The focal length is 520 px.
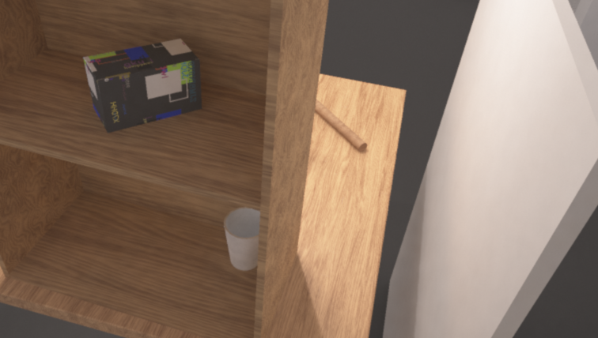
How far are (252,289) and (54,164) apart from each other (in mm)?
410

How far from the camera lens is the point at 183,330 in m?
0.805

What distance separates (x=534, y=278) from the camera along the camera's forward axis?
519 mm

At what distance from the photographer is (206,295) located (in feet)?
2.781

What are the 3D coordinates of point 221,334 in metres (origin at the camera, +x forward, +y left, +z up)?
(0.796, 0.120, -0.256)

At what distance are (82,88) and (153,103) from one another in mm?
138

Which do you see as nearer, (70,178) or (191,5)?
(191,5)

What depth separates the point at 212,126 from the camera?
27.09 inches

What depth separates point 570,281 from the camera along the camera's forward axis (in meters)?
2.010

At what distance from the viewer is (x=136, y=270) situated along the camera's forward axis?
0.874 meters

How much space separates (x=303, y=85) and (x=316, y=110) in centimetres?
67.6

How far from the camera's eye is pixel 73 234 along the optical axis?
92.1cm

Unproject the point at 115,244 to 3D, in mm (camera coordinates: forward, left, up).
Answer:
(912, 327, -134)

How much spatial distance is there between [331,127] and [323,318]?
0.539m

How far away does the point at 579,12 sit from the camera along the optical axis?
228.7cm

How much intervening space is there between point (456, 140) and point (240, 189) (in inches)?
26.64

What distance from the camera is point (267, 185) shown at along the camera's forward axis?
1.845 ft

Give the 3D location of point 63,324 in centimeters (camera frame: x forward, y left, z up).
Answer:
(168.0, 77.3, -51.0)

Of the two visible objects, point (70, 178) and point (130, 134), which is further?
point (70, 178)

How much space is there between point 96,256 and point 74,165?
18.5 cm
